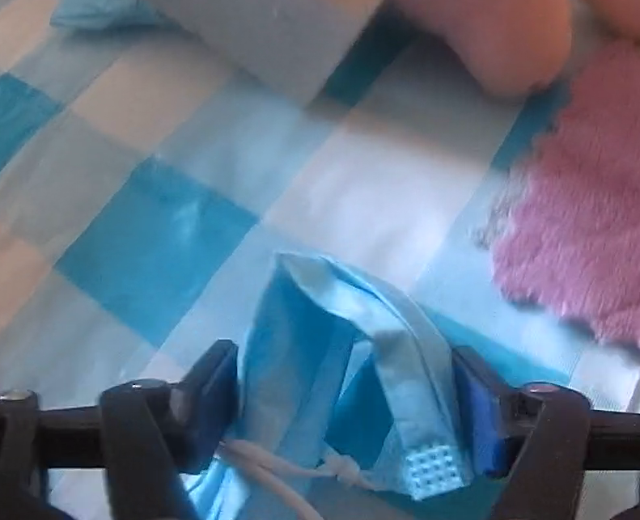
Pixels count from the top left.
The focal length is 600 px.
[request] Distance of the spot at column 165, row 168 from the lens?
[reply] 8.3 inches
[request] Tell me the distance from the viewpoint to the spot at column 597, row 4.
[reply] 8.0 inches
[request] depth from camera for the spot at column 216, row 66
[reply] 9.2 inches
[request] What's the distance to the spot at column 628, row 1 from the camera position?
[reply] 7.6 inches
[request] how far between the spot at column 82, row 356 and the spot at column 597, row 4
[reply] 8.9 inches
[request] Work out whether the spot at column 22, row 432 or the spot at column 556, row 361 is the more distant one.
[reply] the spot at column 556, row 361
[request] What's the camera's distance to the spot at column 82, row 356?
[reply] 7.0 inches
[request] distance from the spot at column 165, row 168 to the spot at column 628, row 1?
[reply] 7.3 inches
